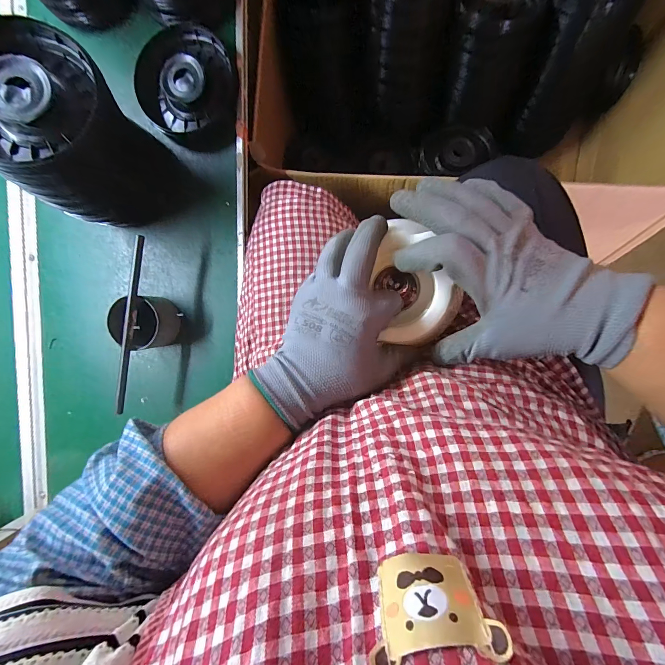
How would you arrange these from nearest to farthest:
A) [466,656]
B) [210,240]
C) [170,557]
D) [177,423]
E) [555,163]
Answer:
[466,656], [170,557], [177,423], [210,240], [555,163]

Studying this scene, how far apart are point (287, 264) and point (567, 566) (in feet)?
1.154

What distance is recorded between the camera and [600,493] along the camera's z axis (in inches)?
5.73

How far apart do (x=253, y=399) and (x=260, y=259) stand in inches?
8.94

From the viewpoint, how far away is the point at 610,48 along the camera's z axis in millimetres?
567

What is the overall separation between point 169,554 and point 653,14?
1.024 meters

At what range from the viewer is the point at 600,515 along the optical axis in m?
0.139

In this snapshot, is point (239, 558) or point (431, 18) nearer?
point (239, 558)

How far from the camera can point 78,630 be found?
6.41 inches

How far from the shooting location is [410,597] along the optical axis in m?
0.119

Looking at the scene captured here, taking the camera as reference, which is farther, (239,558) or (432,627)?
(239,558)

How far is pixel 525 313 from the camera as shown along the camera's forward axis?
0.692 ft

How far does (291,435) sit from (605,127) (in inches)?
35.99

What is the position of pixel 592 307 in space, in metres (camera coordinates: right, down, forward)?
(0.159, -0.015, 0.196)

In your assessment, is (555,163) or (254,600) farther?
(555,163)

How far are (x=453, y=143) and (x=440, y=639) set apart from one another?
0.731 m

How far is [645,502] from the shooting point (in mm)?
141

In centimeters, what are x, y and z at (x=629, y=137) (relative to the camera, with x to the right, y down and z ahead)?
(57.4, -37.5, 61.7)

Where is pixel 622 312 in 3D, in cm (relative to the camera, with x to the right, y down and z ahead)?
(17.1, -1.2, 18.9)

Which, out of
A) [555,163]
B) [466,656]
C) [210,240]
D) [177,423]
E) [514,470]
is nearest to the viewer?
[466,656]

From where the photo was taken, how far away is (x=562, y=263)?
8.24 inches

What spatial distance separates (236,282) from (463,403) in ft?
1.170

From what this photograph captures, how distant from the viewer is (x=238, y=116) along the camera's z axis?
445 mm
